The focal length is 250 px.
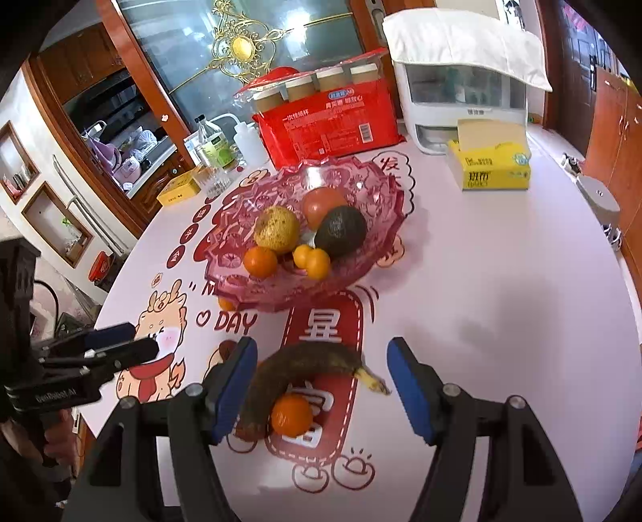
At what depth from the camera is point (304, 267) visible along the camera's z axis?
31.6 cm

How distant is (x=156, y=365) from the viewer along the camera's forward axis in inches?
12.72

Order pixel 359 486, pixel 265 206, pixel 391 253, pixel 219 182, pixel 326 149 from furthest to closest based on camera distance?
1. pixel 219 182
2. pixel 326 149
3. pixel 265 206
4. pixel 391 253
5. pixel 359 486

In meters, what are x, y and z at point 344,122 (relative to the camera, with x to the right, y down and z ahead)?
(0.046, -0.308, 0.419)

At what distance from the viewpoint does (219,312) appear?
34.4cm

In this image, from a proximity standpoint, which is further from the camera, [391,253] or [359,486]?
[391,253]

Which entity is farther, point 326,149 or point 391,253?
point 326,149

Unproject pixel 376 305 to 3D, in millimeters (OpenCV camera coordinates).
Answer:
(62, 33, 277)

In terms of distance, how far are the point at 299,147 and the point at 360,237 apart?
30.3cm

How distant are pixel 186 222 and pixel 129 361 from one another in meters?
0.519

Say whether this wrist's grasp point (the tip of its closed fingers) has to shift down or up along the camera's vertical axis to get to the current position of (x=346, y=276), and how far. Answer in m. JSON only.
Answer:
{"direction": "up", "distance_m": 0.037}

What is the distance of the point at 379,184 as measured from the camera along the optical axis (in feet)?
1.013

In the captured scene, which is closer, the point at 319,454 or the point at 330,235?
the point at 319,454

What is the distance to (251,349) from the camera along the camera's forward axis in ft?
0.359

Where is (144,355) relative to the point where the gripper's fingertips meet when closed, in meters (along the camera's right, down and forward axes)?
(-0.133, 0.022, 0.011)

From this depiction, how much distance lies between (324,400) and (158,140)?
2125 mm

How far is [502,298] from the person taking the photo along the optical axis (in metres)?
0.227

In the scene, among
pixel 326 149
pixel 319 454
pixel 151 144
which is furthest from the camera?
pixel 151 144

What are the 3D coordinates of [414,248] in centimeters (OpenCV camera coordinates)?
(12.1, -3.7, 30.4)

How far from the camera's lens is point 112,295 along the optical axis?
0.510 m

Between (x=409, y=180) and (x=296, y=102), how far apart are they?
0.263 metres

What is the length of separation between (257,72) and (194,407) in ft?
2.372

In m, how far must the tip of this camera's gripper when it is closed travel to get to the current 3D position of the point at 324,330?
0.152

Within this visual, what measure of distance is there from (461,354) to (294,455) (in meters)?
0.202

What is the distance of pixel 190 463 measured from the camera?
0.142ft

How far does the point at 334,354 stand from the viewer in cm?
23.0

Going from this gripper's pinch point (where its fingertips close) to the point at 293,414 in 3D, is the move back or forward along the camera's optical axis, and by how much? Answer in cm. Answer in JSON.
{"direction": "forward", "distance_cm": 6.6}
